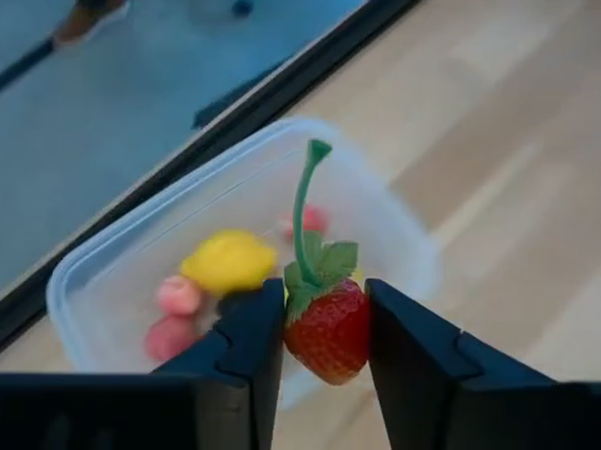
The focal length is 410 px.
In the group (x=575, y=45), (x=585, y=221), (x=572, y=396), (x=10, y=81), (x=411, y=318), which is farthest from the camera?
(x=10, y=81)

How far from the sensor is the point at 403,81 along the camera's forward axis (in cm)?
34.3

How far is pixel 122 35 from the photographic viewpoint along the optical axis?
53.61 inches

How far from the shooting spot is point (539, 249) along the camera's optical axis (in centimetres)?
29.0

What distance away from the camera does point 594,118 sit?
1.066 ft

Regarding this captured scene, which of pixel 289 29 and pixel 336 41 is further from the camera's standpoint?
pixel 289 29

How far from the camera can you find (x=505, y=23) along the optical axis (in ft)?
1.184

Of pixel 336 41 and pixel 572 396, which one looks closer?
pixel 572 396

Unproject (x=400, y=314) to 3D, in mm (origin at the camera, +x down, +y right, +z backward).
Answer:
(18, 20, -83)

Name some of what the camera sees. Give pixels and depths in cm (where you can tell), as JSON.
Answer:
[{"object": "small red strawberry", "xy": [329, 328], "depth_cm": 9.3}, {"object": "clear tub", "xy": [84, 281]}, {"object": "yellow lemon", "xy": [229, 261], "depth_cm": 25.3}]

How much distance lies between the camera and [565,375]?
0.860 ft

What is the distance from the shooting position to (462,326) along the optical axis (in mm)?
274

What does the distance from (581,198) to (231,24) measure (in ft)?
4.299

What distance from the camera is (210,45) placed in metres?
1.324

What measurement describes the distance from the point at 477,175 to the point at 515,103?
0.076 m

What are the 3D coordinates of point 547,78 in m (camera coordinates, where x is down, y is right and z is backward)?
(-0.121, 0.204, -0.340)

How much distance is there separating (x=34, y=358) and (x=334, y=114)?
0.288 metres

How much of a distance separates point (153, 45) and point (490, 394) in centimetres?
152.2
